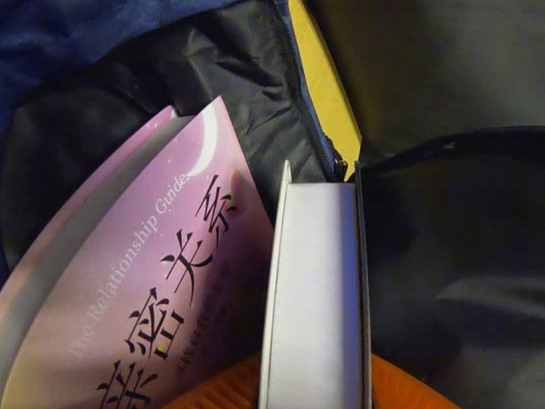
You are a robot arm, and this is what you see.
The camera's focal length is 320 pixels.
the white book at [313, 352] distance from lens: 10 cm
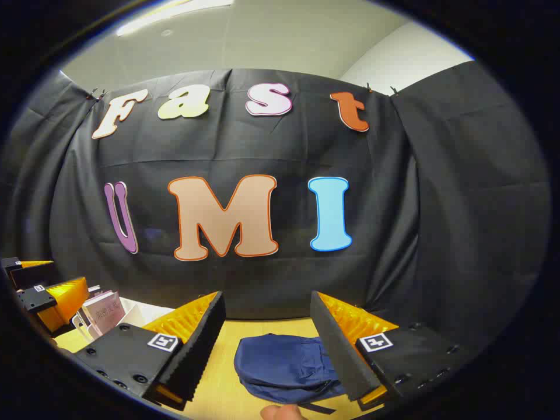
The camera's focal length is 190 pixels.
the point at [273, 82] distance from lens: 73 cm
